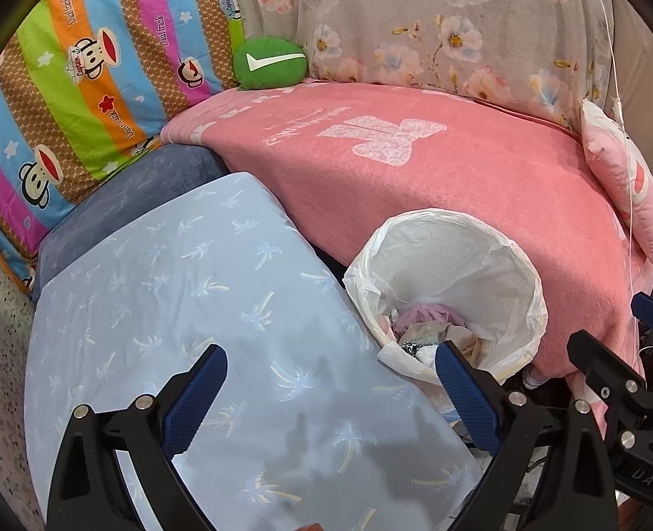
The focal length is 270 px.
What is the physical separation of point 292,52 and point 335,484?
1.440 meters

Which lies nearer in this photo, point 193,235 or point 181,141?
point 193,235

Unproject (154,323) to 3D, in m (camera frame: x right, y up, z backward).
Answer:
(-0.235, -0.079, -0.301)

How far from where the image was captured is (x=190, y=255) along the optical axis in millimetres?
381

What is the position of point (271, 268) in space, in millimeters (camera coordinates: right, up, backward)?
(-73, -4, -347)

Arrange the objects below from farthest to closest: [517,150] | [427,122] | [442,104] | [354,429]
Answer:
[442,104] → [427,122] → [517,150] → [354,429]

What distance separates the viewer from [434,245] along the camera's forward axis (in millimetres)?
390

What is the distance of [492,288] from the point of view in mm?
357

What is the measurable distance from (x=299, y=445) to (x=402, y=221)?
0.300m

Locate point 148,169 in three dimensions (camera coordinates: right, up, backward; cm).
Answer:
(-62.5, 33.9, -73.1)

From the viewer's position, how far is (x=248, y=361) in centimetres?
26.1

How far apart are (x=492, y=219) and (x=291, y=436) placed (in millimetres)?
370

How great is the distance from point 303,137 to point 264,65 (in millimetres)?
811

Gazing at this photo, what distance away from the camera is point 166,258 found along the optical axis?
0.385 meters

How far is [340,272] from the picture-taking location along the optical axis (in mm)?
604

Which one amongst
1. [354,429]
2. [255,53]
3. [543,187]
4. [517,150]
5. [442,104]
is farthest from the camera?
[255,53]

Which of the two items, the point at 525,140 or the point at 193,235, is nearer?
the point at 193,235

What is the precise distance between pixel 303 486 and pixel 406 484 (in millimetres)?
91

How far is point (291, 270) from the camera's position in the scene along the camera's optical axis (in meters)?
0.342

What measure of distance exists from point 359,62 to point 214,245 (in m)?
1.013

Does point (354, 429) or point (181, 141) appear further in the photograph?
point (181, 141)

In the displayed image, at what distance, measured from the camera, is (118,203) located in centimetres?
59.8

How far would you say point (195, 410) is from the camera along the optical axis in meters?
0.077
